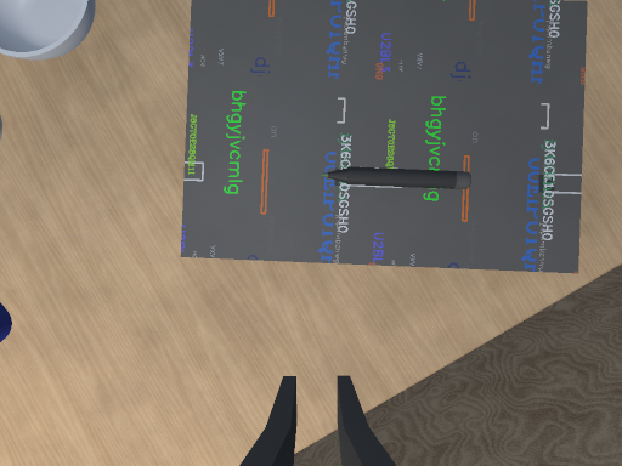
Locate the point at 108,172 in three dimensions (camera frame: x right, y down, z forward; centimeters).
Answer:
(-14.2, -4.2, 24.0)

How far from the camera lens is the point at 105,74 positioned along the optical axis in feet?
0.788

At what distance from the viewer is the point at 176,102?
9.39 inches

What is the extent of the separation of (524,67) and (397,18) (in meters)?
0.082

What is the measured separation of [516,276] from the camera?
23.0 centimetres

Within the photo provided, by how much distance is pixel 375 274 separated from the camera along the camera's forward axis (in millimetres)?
233

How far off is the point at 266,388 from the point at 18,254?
199 mm

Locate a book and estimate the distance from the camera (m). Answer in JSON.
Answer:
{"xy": [385, 111], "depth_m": 0.210}

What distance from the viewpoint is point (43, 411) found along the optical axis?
0.786ft

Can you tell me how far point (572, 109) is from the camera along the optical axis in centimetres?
20.6

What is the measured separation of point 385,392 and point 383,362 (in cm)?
2.1

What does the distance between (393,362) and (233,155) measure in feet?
0.565

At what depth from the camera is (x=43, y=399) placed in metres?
0.240

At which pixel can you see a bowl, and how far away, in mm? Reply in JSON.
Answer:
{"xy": [44, 27], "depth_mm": 238}

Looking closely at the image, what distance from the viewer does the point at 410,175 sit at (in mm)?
199

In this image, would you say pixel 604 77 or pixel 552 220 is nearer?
pixel 552 220

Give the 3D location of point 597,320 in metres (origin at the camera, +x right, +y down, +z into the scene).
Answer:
(0.378, 0.116, 0.451)

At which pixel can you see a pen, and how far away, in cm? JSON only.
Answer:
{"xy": [402, 177], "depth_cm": 19.9}

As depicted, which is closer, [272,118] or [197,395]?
[272,118]
